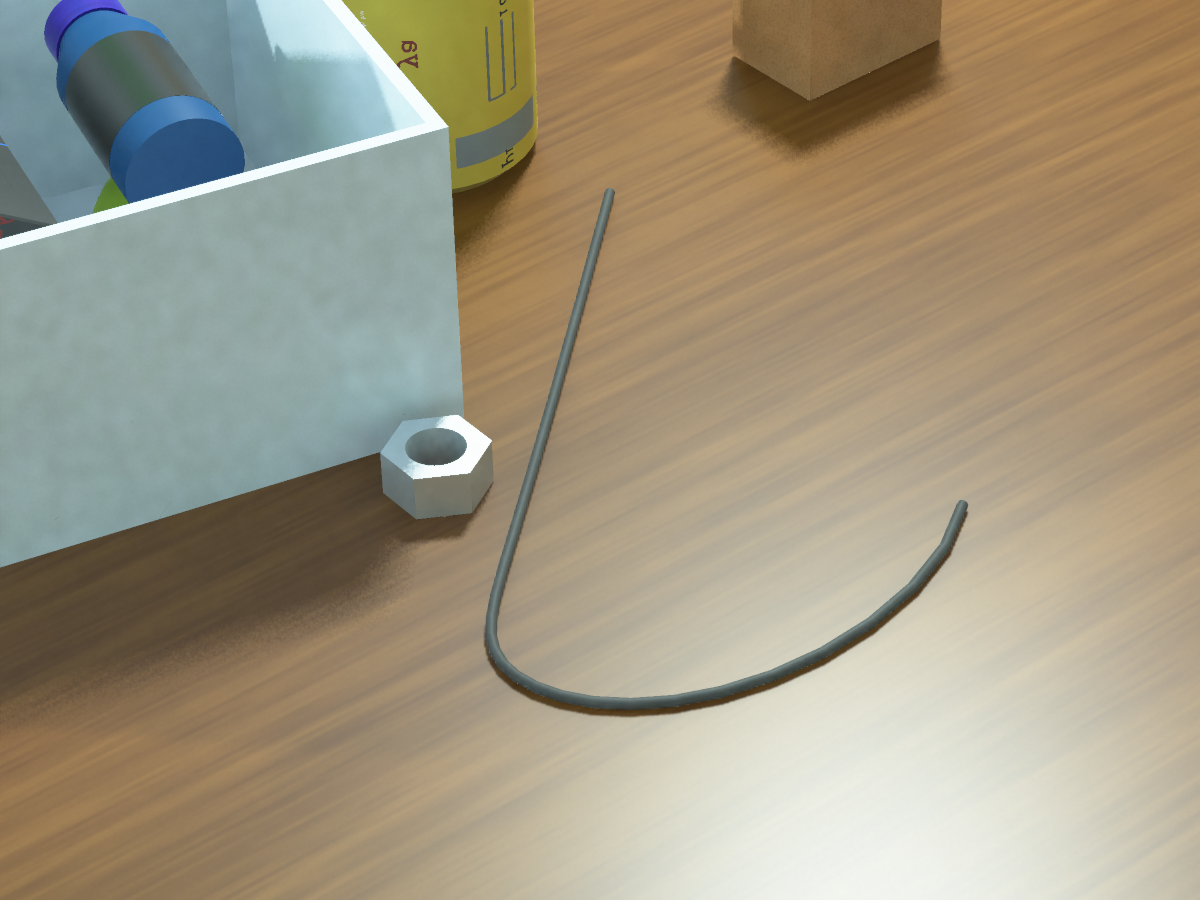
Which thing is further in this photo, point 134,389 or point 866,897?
point 134,389

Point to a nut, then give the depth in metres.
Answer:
(437, 467), 1.206 metres

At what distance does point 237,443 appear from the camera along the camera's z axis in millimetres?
1212

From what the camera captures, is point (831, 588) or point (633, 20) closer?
point (831, 588)

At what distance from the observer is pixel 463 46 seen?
1322 mm

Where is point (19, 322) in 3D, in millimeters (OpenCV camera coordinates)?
(-180, -40, 1147)

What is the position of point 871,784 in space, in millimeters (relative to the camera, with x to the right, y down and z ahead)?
(81, 100, 1106)

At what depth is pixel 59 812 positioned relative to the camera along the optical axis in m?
1.10

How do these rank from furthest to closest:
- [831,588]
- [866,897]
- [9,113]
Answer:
[9,113] → [831,588] → [866,897]

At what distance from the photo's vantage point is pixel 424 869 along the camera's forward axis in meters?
1.08

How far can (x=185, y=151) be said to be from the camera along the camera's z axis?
1.22 metres

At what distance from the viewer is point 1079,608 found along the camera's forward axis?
116.9 cm

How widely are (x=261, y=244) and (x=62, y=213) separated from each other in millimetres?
205

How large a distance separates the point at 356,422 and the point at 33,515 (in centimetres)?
11.3

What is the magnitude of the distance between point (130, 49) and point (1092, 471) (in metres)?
0.35

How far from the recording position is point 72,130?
1.35 metres

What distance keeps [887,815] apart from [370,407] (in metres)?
0.24

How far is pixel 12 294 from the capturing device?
1140 mm
